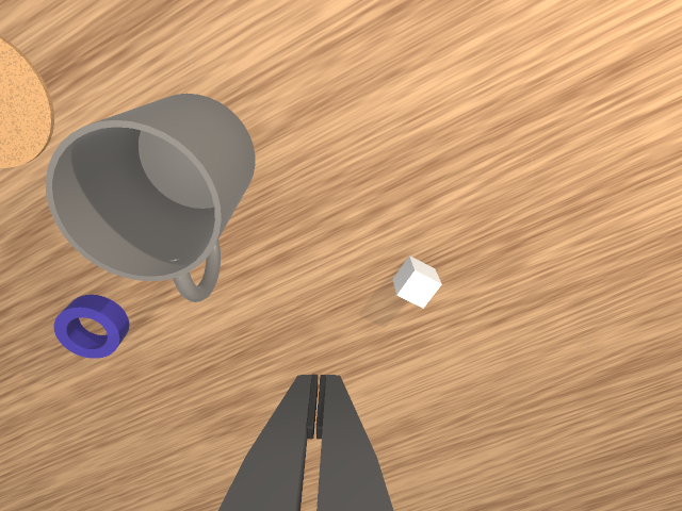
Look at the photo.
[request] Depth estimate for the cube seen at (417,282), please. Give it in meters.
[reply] 0.326
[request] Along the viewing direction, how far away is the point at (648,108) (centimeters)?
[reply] 29.6
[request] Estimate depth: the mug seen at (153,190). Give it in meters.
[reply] 0.307
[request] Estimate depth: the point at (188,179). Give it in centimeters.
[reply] 30.8
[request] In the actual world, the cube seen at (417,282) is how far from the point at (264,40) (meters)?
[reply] 0.197
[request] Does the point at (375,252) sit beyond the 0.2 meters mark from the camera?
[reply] yep
